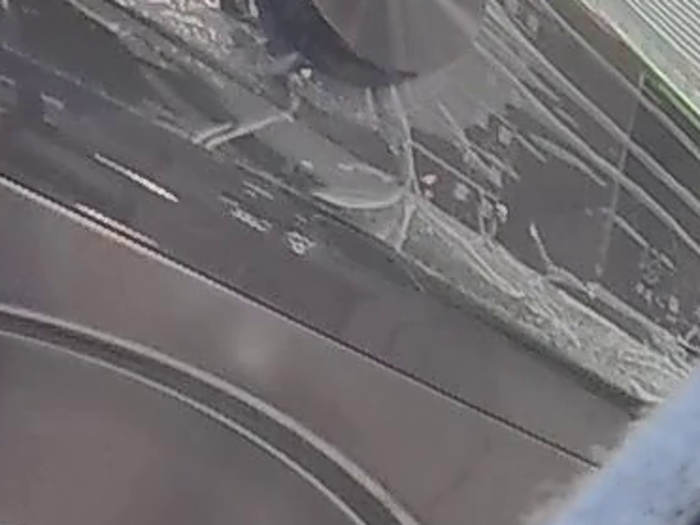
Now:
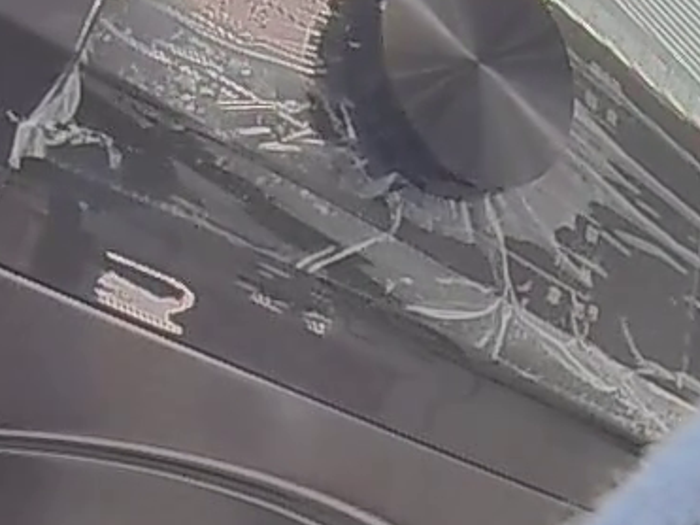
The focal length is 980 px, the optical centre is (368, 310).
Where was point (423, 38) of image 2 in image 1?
out of view
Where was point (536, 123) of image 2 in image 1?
[448, 13]
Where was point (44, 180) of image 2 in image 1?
out of view
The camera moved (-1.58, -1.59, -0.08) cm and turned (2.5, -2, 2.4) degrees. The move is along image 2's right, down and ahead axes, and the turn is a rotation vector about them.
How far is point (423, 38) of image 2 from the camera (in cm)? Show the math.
In image 1: out of view, so can't triangulate
Depth ≈ 20.4 cm
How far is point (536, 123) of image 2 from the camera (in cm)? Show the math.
In image 1: (448, 13)
Lens distortion: too large to triangulate
Depth ≈ 22.2 cm
